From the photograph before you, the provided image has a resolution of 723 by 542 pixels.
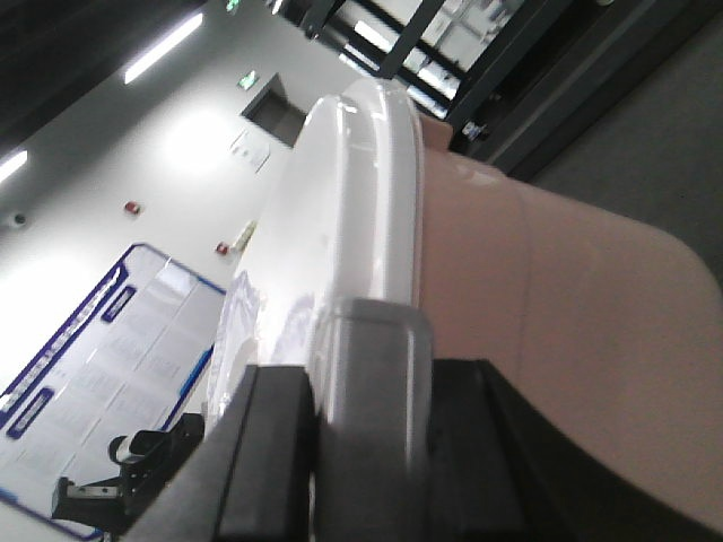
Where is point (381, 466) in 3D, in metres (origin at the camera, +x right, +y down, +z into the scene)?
(0.003, 0.035, 0.092)

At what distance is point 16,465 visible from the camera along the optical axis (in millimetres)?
2529

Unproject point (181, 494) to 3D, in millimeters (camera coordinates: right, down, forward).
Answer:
(-25, 33, 77)

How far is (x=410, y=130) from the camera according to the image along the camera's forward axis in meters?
0.187

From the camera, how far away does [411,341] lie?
104 millimetres

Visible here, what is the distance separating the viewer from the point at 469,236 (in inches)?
6.96

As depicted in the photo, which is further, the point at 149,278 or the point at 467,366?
the point at 149,278

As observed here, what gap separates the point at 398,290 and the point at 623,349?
0.112 metres

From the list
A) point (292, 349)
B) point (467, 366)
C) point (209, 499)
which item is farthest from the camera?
point (292, 349)

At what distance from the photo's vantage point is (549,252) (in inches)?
7.99

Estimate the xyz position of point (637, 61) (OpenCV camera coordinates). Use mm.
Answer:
(519, -361, 1062)

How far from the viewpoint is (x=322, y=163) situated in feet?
0.716

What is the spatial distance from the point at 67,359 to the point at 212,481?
311.6 cm

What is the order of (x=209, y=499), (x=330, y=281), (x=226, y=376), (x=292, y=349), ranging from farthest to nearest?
(x=226, y=376)
(x=292, y=349)
(x=330, y=281)
(x=209, y=499)

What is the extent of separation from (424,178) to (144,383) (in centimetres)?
303.4

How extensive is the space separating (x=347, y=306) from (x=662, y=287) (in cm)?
16.9

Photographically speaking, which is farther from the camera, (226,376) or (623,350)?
(226,376)

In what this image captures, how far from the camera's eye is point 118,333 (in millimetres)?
2940

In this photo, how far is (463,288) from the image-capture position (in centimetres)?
17.2

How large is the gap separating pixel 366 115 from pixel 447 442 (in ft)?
0.427

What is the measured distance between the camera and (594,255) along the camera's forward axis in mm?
216

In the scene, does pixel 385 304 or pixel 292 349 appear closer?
pixel 385 304

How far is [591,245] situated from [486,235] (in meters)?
0.059
